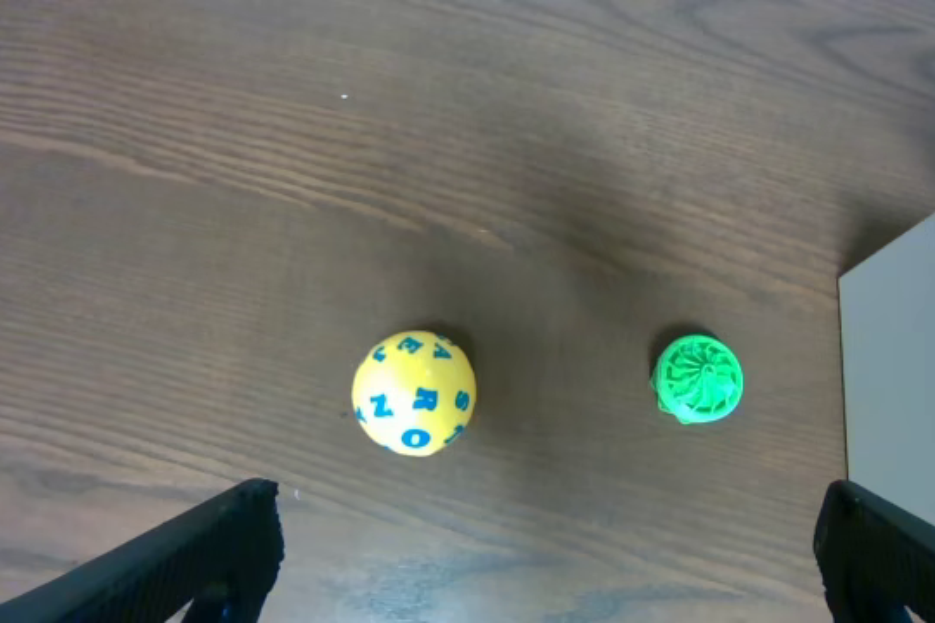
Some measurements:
<question>Planning a pinch grasp on the green disc: how wide is it in centimetres? Leave out the unit.</question>
<answer>5.1</answer>
<question>How far from the camera would you say the green disc is in centimetres? Leave out the unit.</question>
<answer>32.6</answer>
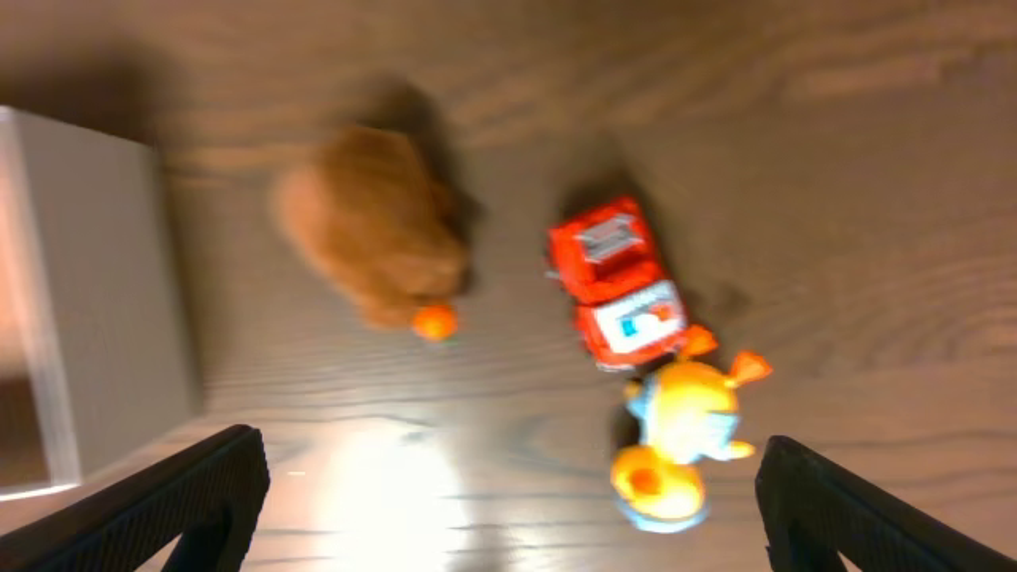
<question>Planning a pinch grasp on the brown plush toy: how wide is it in centimetres? Leave out the unit.</question>
<answer>10.1</answer>
<question>How far from the camera would you say the brown plush toy is in centimetres? Leave out the unit.</question>
<answer>25.2</answer>
